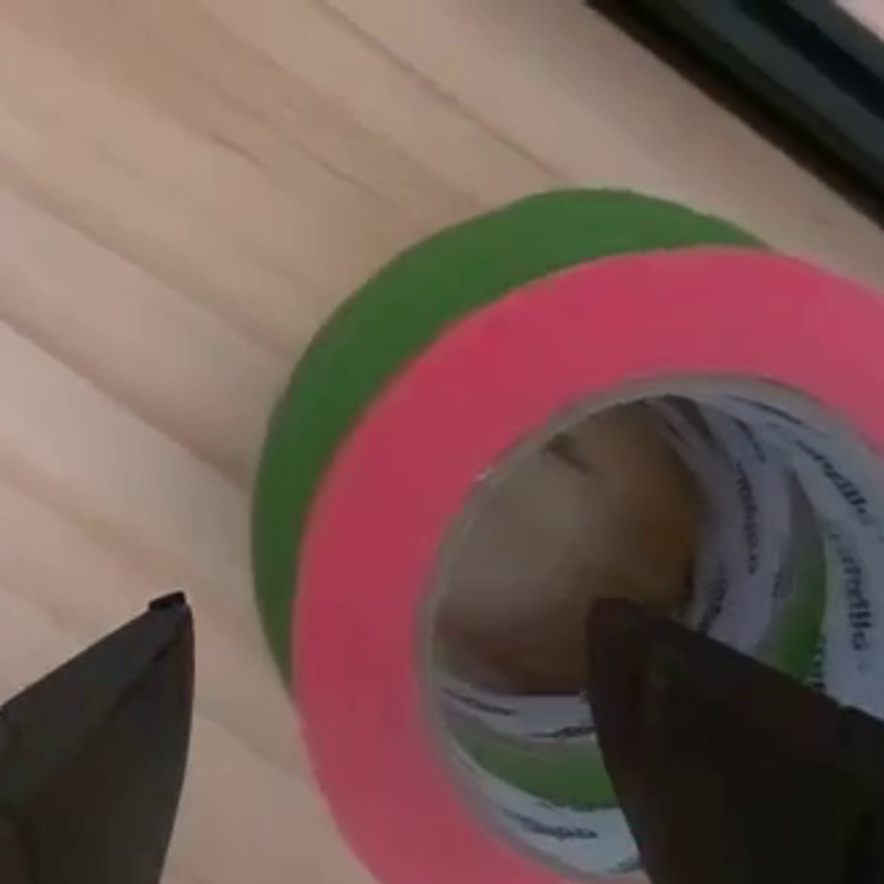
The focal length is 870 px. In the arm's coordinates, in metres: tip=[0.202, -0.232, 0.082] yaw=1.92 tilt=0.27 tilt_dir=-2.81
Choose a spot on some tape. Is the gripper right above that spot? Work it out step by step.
Tape: at (642, 535)
Going straight down, the gripper lands at: (386, 590)
Error right in the image ≈ 0.067 m
Error up in the image ≈ -0.002 m
Image right, in the arm's axes = (cos(yaw), sin(yaw)) = (cos(1.92), sin(1.92)) = (-0.342, 0.940)
Image up, in the arm's axes = (-sin(yaw), cos(yaw)) = (-0.940, -0.342)
Move = error right * image right + error up * image up = 0.067 * (-0.342, 0.940) + (-0.002) * (-0.940, -0.342) = (-0.021, 0.064) m
Goal = tip + move = (0.202, -0.232) + (-0.021, 0.064) = (0.181, -0.168) m
Distance to move = sqrt((-0.021)^2 + 0.064^2) = 0.067 m
Lined up (within 0.02 m)? 0.067 >= 0.02, so no
